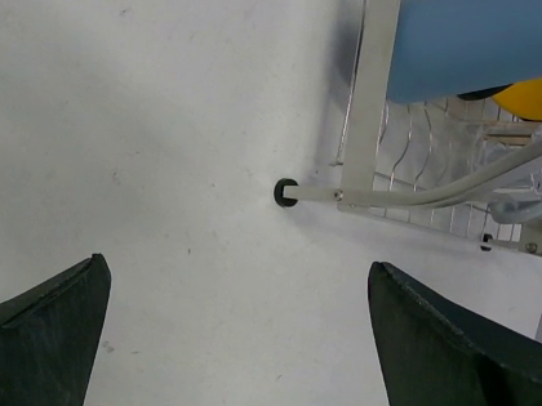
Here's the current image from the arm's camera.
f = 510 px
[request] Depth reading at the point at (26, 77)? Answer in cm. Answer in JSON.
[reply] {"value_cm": 27.5}
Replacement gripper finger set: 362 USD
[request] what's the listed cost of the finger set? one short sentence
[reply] The finger set costs 362 USD.
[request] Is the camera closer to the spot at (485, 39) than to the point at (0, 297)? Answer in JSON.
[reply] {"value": false}
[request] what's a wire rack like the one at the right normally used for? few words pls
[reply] Holding or drying dishes
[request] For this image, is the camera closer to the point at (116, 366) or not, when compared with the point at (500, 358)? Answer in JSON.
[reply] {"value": false}
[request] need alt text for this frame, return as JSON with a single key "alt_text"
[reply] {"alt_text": "Wrist camera view of two dark gripper fingers over a pale surface, with a white wire rack holding blue and yellow items at the upper right."}
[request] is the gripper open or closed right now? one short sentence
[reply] The gripper is open.
